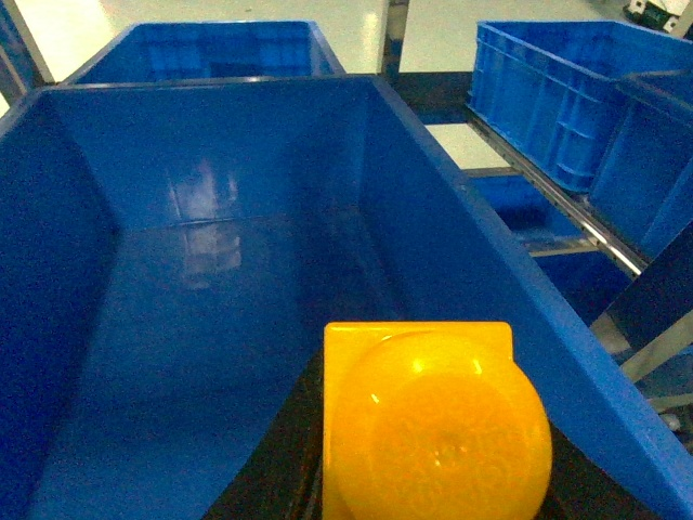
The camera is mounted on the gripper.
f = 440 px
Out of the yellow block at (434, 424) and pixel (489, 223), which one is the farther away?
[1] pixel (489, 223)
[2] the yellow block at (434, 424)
[1] pixel (489, 223)
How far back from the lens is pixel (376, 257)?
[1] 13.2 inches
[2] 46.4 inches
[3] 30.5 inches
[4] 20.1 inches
[4] 20.1 inches
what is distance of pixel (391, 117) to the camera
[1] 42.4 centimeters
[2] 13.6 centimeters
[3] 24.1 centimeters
[1] 42.4 centimeters
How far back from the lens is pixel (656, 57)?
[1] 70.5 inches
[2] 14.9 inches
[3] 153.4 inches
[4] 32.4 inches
[4] 32.4 inches
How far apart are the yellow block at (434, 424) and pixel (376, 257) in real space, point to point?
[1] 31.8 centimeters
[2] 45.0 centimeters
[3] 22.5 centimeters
[2] 45.0 centimeters
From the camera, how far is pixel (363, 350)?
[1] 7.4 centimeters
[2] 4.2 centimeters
[1] 7.4 centimeters
